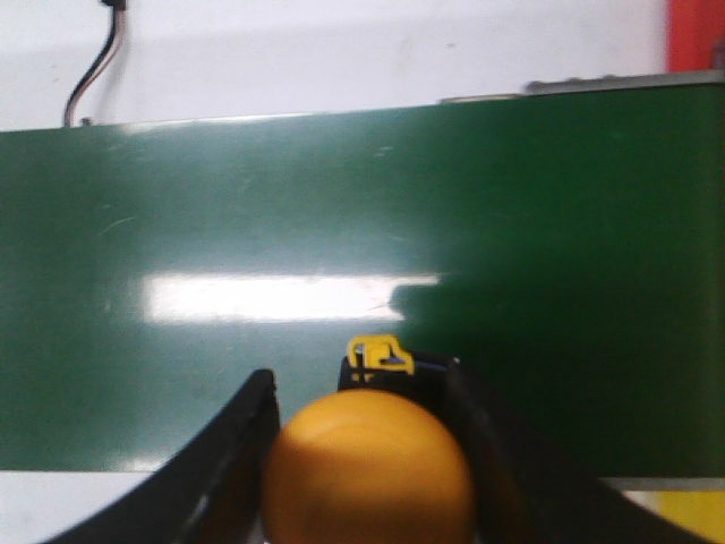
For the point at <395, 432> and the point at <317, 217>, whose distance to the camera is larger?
the point at <317, 217>
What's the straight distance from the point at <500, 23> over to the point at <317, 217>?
155 mm
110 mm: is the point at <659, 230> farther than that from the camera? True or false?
true
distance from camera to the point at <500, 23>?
296 mm
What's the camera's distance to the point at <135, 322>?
237 mm
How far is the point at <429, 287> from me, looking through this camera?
223 mm
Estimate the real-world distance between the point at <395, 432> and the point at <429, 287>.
135 mm
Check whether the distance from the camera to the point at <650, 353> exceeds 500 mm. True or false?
false
